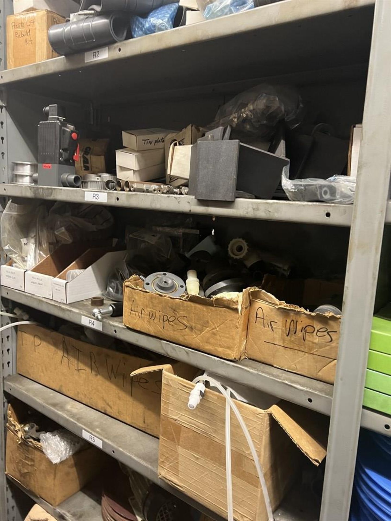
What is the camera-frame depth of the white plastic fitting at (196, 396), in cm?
81.7
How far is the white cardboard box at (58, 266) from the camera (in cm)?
129.7
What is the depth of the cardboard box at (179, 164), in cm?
94.4
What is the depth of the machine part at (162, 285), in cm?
98.4
